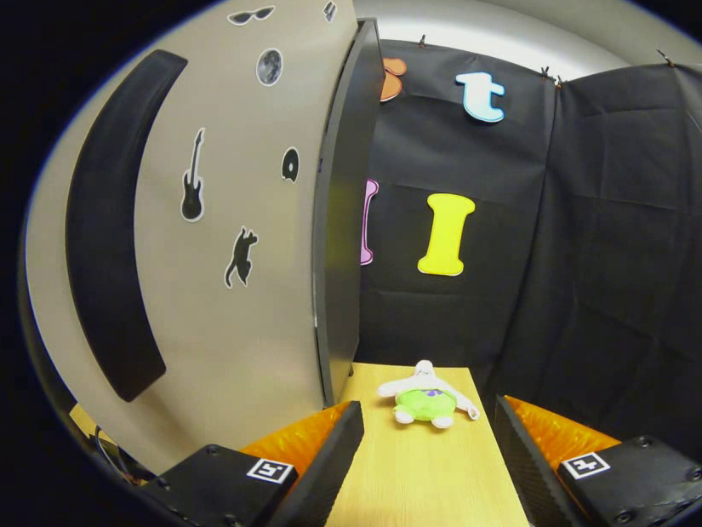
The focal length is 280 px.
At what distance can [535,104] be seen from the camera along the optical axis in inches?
26.90

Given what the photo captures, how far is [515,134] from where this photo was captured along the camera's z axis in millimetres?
726

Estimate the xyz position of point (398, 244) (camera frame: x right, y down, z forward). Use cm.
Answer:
(15.0, -6.8, 85.2)

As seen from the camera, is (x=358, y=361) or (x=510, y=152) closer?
(x=510, y=152)

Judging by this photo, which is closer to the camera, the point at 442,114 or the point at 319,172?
the point at 319,172

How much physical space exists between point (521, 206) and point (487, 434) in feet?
2.654

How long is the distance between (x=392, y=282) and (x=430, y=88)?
78.1 cm

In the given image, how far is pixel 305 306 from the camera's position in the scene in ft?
1.174

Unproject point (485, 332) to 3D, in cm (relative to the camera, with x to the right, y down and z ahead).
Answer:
(49.1, 29.3, 88.9)

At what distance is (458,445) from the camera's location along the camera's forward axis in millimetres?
422

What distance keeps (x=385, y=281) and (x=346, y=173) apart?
520 mm

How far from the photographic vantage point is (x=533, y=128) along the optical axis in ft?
2.323

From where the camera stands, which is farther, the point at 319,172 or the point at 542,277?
the point at 542,277

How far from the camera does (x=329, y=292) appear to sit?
16.24 inches

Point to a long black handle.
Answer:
(109, 223)

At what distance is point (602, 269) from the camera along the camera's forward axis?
1.654 feet

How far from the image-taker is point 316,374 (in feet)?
1.329

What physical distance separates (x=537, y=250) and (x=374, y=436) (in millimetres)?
818
